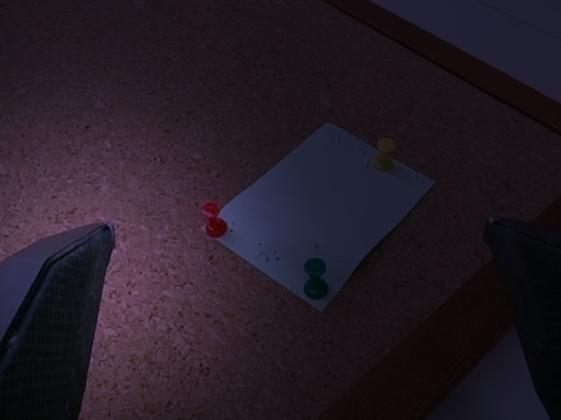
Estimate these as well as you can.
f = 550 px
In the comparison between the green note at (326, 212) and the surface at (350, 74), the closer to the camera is the green note at (326, 212).
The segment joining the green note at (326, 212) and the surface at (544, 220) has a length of 7.8 centimeters.
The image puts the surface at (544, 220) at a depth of 20.0 centimeters.
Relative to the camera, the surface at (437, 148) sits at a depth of 22.3 centimeters.
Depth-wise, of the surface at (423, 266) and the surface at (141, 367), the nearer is the surface at (141, 367).
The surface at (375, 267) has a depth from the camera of 18.2 centimeters.
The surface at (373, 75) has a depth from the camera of 25.2 centimeters.
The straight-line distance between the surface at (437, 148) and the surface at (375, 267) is 6.8 centimeters.
